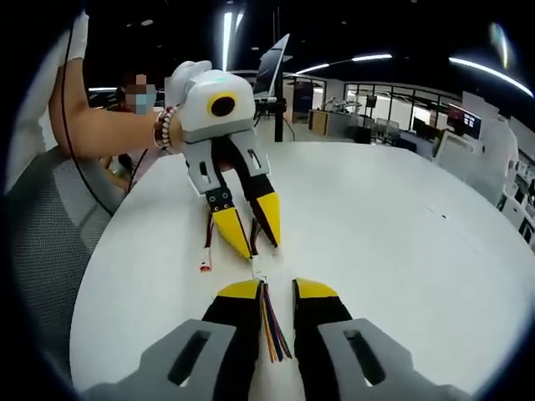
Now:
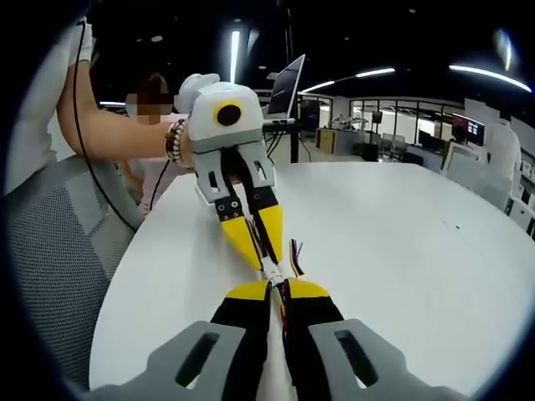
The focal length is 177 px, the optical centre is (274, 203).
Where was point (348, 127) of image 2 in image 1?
[341, 110]
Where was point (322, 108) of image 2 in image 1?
[315, 90]
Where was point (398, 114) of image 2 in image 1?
[393, 99]
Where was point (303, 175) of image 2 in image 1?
[281, 154]
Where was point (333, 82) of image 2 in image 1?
[327, 64]
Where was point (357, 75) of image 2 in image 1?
[353, 59]
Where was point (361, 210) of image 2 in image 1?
[336, 191]
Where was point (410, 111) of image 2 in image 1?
[405, 98]
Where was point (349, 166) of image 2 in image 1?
[332, 147]
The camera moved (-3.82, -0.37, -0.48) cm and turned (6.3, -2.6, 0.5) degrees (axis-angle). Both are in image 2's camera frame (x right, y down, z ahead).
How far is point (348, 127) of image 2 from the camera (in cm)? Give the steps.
Match in image 1: (341, 110)
Lens distortion: too large to triangulate
Depth: about 474.7 cm
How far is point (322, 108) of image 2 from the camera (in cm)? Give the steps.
Match in image 1: (315, 90)
Lens distortion: too large to triangulate
Depth: about 548.4 cm
